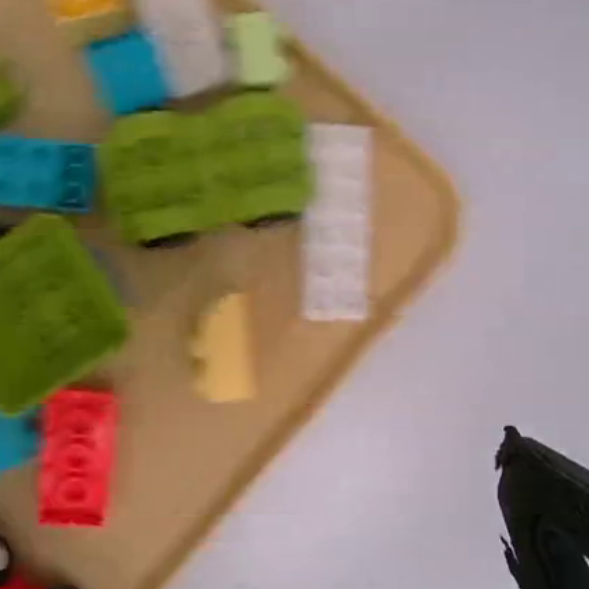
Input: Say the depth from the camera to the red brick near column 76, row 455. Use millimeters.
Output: Somewhere near 255mm.
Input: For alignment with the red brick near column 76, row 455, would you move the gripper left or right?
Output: My answer: left.
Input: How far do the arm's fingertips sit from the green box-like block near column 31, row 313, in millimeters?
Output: Around 172mm, I'd say.
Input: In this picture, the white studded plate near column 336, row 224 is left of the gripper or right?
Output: Right, that's it.
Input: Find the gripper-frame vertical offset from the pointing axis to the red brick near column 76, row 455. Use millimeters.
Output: In the tool frame, the vertical correction needed to align with the red brick near column 76, row 455 is 116mm down.
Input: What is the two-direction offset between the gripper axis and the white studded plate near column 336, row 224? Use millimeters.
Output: The sideways and vertical offset from the gripper's axis to the white studded plate near column 336, row 224 is 49mm right and 22mm down.
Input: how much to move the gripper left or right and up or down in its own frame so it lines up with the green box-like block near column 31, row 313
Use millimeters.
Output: It's 92mm left and 48mm down in the gripper's frame.
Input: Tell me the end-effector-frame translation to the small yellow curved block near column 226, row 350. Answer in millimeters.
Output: You'd move 5mm left, 63mm down and 132mm forward.
